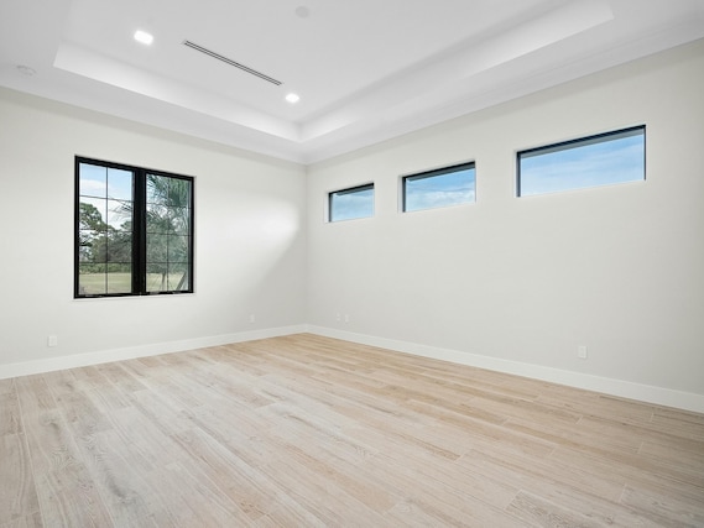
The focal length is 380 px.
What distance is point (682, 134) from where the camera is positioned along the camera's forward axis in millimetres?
3111

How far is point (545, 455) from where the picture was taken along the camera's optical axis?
227 centimetres

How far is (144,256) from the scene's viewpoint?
4.74 meters

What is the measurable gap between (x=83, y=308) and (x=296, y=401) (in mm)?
2827

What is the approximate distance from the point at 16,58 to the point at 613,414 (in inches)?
232

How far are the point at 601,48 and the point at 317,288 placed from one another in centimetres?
467

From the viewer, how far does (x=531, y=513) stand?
1729 millimetres

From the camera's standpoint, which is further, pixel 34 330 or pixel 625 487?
pixel 34 330

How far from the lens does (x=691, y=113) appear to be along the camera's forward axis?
3085 millimetres

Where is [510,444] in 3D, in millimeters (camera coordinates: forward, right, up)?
(2412, 999, -1143)

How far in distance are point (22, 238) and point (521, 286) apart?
16.9ft

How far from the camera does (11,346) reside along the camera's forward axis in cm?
372

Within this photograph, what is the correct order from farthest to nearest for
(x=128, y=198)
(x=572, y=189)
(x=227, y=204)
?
(x=227, y=204) → (x=128, y=198) → (x=572, y=189)

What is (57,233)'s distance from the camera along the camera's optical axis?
13.2ft

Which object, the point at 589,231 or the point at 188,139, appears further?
the point at 188,139

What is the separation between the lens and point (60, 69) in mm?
3581

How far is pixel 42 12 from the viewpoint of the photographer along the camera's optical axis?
112 inches

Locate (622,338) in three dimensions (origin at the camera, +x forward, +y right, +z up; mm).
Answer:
(3346, 2361, -648)

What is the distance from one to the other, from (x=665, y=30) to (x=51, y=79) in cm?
560

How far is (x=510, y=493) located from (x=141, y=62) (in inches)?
193

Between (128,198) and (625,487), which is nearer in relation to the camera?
(625,487)

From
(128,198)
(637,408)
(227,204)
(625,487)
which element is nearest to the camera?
(625,487)

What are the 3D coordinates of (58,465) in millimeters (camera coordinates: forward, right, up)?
(2077, -1635, -1124)
